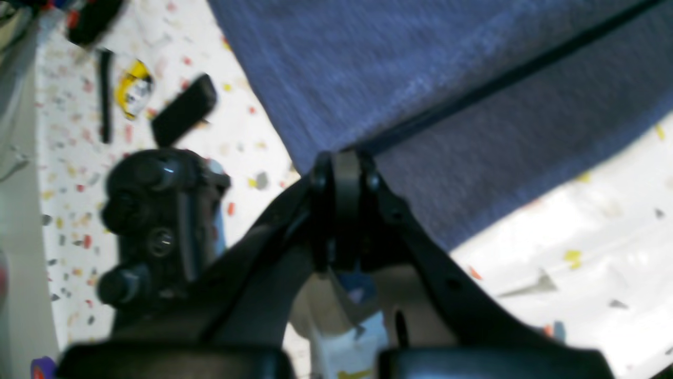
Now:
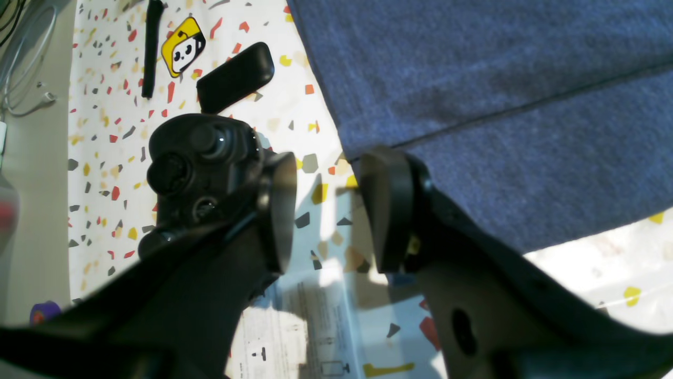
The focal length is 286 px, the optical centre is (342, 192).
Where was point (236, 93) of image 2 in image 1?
[186, 125]
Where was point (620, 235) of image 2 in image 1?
[552, 200]
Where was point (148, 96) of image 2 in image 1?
[108, 141]
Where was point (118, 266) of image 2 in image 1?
[97, 314]
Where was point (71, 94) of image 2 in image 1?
[39, 152]
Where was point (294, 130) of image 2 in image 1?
[243, 151]
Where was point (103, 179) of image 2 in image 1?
[74, 229]
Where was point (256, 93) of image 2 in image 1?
[206, 123]
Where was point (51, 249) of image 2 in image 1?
[37, 306]
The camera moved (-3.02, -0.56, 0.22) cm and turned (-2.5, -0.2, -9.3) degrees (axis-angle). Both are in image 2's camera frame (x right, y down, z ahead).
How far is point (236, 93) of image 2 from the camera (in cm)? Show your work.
Same point in image 1: (186, 125)
Lens distortion: small
Without the rotation = (186, 125) rotated by (2.5, 0.2, 9.3) degrees = (199, 87)
Shift in x = 199 - 236 = -37 px
Pixels from centre = 199 - 342 = -143 px
Depth = (focal length * move right - pixels from centre * move ahead) / shift = (286 * (-3.02) - (-143) * 0.22) / (-37) = (-863.72 - (-31.46)) / (-37) = -832.26 / (-37) = 22.5 cm
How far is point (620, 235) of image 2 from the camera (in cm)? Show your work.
Same point in image 1: (552, 200)
Lens distortion: small
Without the rotation = (552, 200) rotated by (2.5, 0.2, 9.3) degrees = (550, 221)
Shift in x = 550 - 620 = -70 px
Pixels from centre = 550 - 342 = 208 px
Depth = (focal length * move right - pixels from centre * move ahead) / shift = (286 * (-3.02) - 208 * 0.22) / (-70) = (-863.72 - 45.76) / (-70) = -909.48 / (-70) = 13.0 cm
